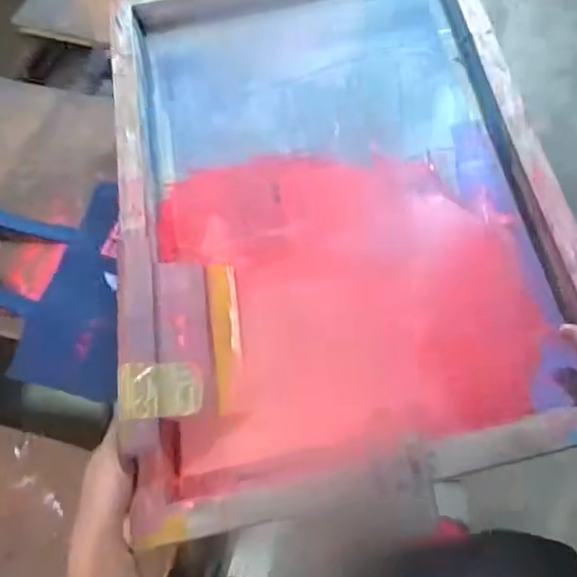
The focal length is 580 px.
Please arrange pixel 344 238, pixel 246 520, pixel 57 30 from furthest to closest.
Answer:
pixel 57 30
pixel 344 238
pixel 246 520

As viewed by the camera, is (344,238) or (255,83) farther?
(255,83)

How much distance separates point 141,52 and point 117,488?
53.4 cm

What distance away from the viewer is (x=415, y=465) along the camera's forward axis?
478 millimetres

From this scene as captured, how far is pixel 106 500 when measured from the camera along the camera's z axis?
491 mm

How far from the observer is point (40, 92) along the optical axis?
100.5 centimetres

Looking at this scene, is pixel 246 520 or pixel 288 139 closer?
pixel 246 520

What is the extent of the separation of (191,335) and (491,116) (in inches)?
16.14

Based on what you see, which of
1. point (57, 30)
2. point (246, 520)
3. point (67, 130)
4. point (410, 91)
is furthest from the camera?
point (57, 30)

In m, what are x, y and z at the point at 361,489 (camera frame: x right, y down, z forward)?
(0.064, 0.166, 0.483)

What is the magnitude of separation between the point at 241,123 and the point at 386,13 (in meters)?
0.26

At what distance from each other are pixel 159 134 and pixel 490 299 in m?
0.44

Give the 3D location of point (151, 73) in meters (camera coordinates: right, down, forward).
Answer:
(-0.171, -0.279, 0.760)

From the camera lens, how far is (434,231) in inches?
23.29

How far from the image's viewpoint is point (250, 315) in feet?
1.98

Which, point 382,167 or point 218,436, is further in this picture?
point 382,167

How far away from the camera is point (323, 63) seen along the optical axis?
74.1cm

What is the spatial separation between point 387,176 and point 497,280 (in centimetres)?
17.0

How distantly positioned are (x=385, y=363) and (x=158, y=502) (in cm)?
23.3

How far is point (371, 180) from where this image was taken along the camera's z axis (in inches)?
24.99

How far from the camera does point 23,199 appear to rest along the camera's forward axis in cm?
92.2

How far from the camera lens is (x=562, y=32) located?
7.104 feet

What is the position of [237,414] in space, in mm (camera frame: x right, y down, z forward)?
(-43, 116, 558)
